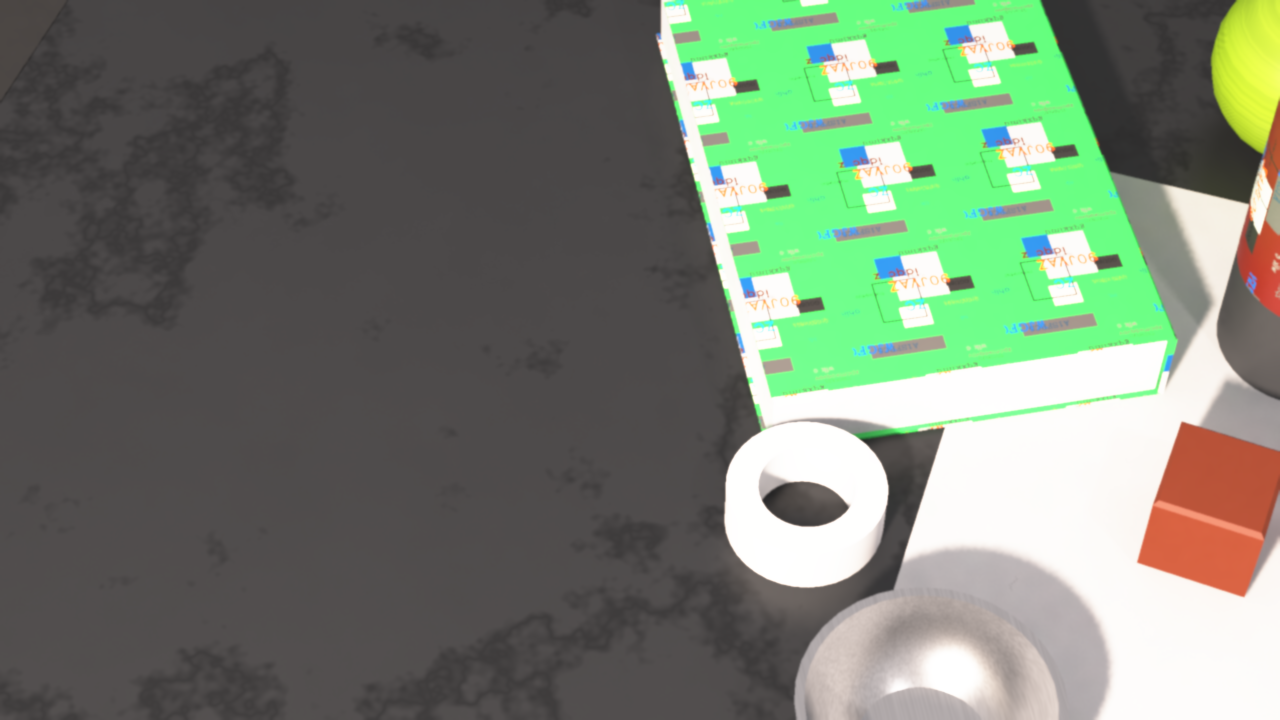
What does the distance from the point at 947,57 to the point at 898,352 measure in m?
0.14

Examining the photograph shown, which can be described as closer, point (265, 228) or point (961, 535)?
point (961, 535)

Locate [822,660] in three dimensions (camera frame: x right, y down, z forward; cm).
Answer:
(5.6, 9.2, 77.5)

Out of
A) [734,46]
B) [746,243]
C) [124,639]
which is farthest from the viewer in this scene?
[734,46]

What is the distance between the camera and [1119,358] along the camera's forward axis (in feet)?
2.79

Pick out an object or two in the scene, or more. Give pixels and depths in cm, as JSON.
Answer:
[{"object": "block", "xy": [1212, 509], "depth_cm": 79.5}]

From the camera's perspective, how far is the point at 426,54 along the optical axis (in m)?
0.97

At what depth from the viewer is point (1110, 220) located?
876 mm

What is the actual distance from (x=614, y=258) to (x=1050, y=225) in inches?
6.09

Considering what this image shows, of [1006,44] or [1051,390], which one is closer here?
[1051,390]

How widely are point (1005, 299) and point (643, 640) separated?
0.17m

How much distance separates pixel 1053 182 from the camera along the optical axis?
2.909 ft

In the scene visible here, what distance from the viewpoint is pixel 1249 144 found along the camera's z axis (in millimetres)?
922

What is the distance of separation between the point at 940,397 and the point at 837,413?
0.04 metres

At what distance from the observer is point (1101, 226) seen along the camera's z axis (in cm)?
87.4

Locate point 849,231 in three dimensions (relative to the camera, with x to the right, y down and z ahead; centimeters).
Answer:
(7.2, -4.4, 87.3)

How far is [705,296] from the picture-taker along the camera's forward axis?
0.90 m

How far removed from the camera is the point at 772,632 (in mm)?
810
